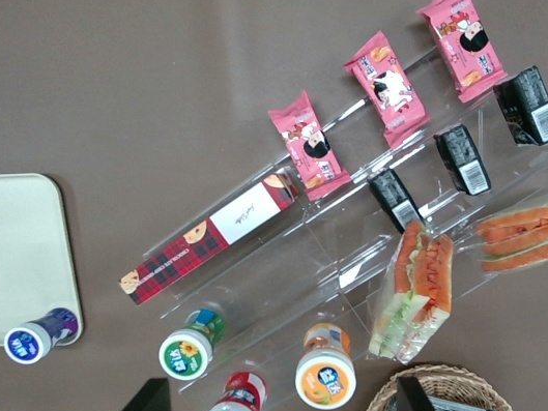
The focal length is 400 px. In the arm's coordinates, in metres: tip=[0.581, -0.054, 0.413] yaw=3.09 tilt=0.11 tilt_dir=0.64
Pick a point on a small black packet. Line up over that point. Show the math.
Small black packet: at (522, 96)
Spot straight below the gripper: (330, 224)
Gap right in the image ≈ 0.195 m
Gap up in the image ≈ 0.144 m
Image right, in the arm's axes = (cos(yaw), sin(yaw)) = (cos(3.09), sin(3.09)) = (-0.999, 0.052)
Image up, in the arm's axes = (-sin(yaw), cos(yaw)) = (-0.052, -0.999)
Move = gap right × image right + gap up × image up = 0.195 × (-0.999, 0.052) + 0.144 × (-0.052, -0.999) = (-0.202, -0.134) m
New position = tip + move = (0.581, -0.054) + (-0.202, -0.134) = (0.379, -0.188) m
Distance to move = √((-0.202)² + (-0.134)²) = 0.242 m
Lined up to begin with (within 0.02 m)? 0.242 ≥ 0.02, so no
